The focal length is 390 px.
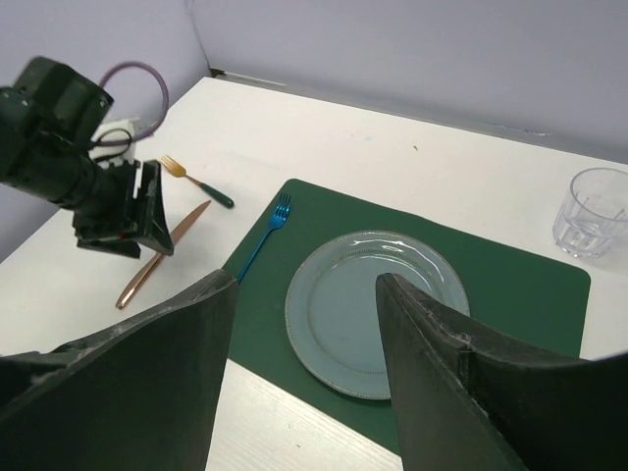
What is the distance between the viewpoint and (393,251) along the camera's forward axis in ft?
1.707

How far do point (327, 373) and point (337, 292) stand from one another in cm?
10.5

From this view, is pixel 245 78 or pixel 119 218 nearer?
pixel 119 218

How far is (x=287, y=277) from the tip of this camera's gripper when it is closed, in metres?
0.388

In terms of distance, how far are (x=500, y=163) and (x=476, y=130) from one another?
0.332ft

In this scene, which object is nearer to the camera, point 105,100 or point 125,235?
point 105,100

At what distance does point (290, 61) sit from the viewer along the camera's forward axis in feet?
2.606

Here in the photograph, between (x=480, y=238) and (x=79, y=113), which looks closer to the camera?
(x=79, y=113)

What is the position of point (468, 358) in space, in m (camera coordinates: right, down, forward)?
(0.027, 0.022, 0.067)

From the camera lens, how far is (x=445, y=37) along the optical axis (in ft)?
1.964

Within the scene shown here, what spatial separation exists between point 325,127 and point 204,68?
1.286ft

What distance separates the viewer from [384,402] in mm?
422

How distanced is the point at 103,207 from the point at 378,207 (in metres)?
0.370

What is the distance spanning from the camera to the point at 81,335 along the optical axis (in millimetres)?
523

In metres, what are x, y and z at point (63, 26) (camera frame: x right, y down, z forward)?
(-0.404, -0.335, 0.620)

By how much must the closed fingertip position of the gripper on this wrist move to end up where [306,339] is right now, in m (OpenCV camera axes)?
(-0.003, 0.109, 0.314)

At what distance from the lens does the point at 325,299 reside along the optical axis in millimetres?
496

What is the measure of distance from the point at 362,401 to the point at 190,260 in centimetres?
31.6

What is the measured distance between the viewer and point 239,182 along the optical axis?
0.663m

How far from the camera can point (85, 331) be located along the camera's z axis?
525mm

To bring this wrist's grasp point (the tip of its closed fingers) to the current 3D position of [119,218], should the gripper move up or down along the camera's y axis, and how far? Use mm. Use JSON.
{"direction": "up", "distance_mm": 34}

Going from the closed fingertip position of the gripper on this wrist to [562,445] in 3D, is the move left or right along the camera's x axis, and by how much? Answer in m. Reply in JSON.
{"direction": "right", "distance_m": 0.033}

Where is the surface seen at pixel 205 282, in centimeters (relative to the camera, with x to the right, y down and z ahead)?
(-3.5, 1.6, 12.7)

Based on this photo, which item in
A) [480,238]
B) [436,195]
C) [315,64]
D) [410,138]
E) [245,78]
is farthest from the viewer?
[245,78]

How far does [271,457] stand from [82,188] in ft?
1.118

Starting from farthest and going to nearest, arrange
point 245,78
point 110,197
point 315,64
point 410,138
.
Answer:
point 245,78
point 315,64
point 410,138
point 110,197

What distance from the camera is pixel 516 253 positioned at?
1.666 ft
